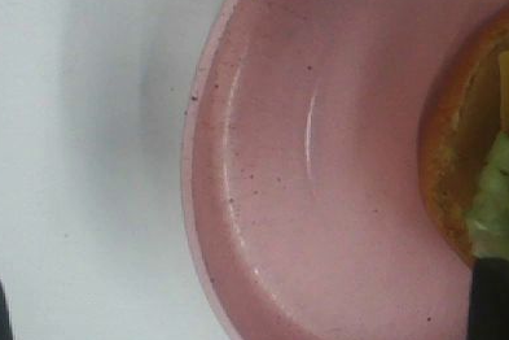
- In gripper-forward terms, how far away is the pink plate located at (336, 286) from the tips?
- Approximately 8.3 cm.
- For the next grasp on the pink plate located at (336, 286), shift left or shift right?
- Right.
